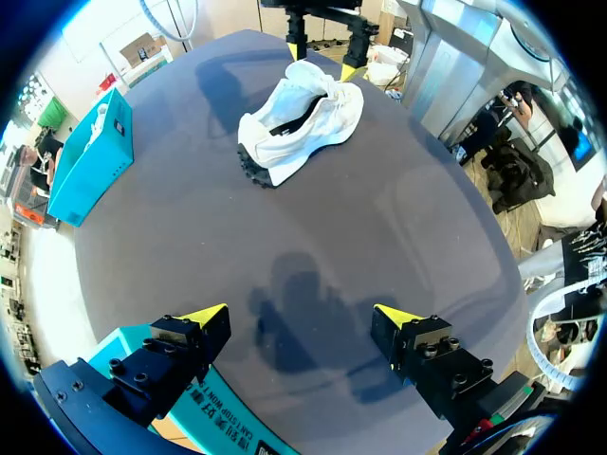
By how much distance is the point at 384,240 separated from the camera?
11.75 inches

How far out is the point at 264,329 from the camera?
0.864ft

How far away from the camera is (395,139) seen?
355mm

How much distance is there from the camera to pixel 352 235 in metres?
0.300

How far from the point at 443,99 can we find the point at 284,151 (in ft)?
2.156

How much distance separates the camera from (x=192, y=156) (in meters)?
0.346

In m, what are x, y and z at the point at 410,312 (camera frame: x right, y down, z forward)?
(0.172, 0.127, 0.268)

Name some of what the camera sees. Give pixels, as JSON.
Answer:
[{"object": "shoe", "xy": [300, 122]}]

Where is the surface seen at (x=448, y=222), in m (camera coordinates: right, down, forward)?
(0.277, -0.019, 0.307)

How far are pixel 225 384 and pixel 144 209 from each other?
1.182 feet

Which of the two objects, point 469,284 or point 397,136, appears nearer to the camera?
point 469,284

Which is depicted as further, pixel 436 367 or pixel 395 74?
pixel 395 74

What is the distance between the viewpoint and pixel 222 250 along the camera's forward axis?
0.294m

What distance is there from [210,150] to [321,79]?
24.9cm

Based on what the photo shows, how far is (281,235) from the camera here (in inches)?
11.85

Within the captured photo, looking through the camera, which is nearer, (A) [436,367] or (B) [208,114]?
(A) [436,367]

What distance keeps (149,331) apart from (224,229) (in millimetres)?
194

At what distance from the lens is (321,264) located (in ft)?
0.948
